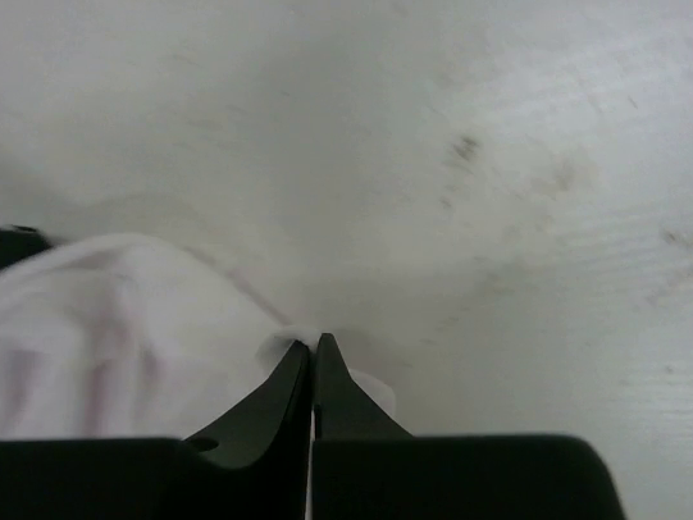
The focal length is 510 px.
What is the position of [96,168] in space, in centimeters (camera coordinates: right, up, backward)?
(-10.1, 3.7, -20.1)

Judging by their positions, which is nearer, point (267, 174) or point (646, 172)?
point (646, 172)

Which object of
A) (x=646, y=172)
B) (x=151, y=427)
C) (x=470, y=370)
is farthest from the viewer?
(x=151, y=427)

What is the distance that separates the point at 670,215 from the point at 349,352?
109mm

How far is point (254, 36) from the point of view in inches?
6.94

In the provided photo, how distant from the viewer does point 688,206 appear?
14.6 centimetres

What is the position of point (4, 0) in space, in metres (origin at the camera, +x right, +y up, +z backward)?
(-0.140, 0.106, -0.204)

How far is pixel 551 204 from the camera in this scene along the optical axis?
15.6 cm

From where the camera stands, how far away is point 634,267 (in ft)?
0.496

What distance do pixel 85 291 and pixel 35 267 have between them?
0.072 ft

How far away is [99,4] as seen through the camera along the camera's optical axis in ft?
0.630

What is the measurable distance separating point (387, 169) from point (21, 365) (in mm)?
157

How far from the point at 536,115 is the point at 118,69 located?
0.501 feet

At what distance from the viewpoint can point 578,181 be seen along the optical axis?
0.501 feet

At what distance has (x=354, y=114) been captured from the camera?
0.556 ft

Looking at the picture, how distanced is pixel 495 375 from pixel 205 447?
4.68 inches

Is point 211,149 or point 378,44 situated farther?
point 211,149

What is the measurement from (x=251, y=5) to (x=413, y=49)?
0.194 feet

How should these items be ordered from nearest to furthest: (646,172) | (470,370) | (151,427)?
(646,172), (470,370), (151,427)

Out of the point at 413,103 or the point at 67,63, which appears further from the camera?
the point at 67,63

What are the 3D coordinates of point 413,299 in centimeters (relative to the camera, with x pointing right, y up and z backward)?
(2.2, -1.3, -17.1)

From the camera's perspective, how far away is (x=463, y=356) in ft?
0.554

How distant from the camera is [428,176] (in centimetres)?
16.5
